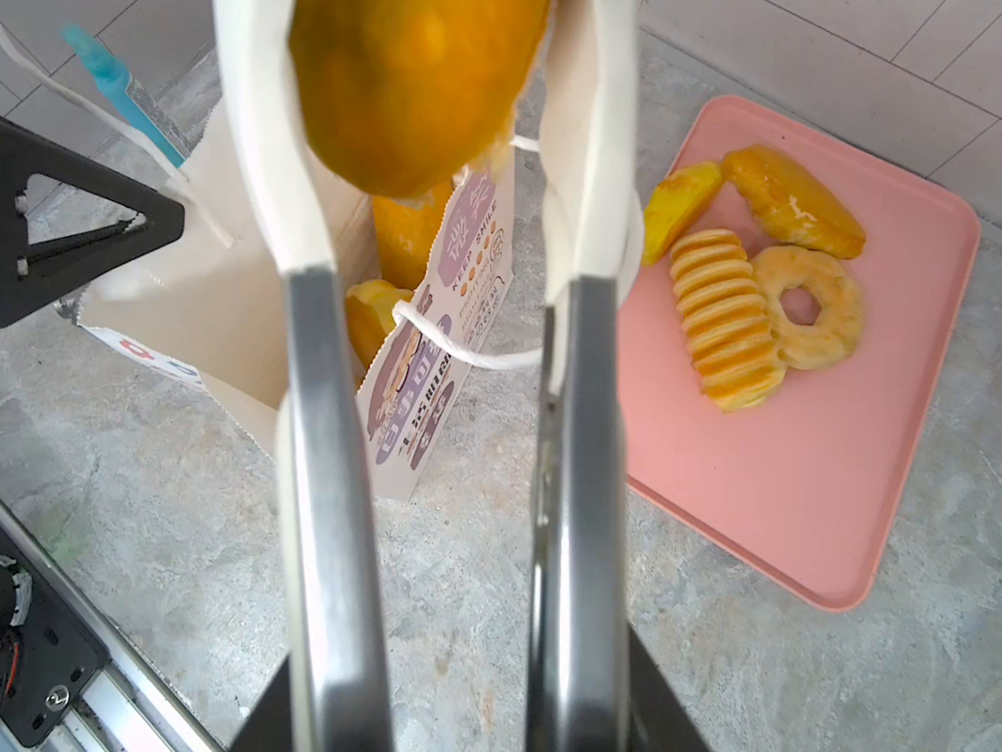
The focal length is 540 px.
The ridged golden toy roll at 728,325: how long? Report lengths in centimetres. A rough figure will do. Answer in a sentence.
Physically, the ridged golden toy roll at 728,325 is about 14 centimetres in length.
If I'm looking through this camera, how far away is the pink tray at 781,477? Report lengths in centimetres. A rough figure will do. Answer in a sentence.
From where the picture was taken, the pink tray at 781,477 is about 44 centimetres away.
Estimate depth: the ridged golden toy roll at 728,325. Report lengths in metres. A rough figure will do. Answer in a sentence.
From where the picture was taken, the ridged golden toy roll at 728,325 is about 0.43 metres away.
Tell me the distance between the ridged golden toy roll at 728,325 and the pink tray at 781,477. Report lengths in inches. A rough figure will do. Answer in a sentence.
distance from the ridged golden toy roll at 728,325 to the pink tray at 781,477 is roughly 5 inches
